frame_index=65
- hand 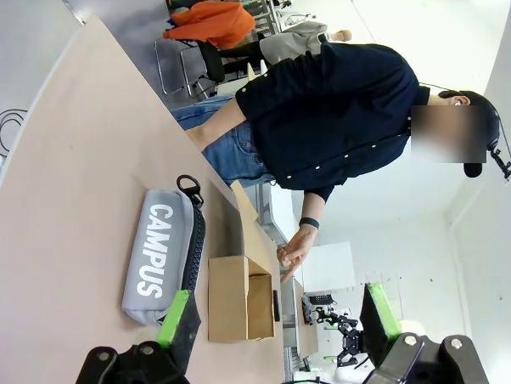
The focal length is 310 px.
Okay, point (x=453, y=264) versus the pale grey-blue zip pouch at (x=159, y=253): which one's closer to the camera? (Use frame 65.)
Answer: the pale grey-blue zip pouch at (x=159, y=253)
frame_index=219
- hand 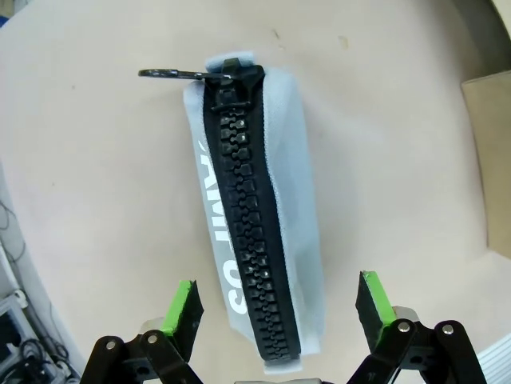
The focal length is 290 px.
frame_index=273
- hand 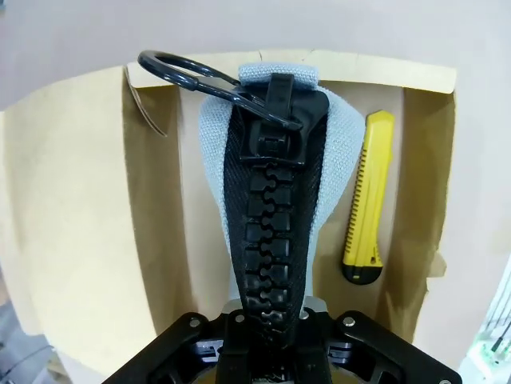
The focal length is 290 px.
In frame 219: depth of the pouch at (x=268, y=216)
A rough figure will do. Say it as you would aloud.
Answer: fifteen centimetres
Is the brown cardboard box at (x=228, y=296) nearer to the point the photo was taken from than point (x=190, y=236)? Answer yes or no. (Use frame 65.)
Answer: no
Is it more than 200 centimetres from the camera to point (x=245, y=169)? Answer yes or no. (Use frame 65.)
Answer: no
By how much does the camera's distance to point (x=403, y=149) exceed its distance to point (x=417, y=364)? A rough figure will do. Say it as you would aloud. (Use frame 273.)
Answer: fourteen centimetres
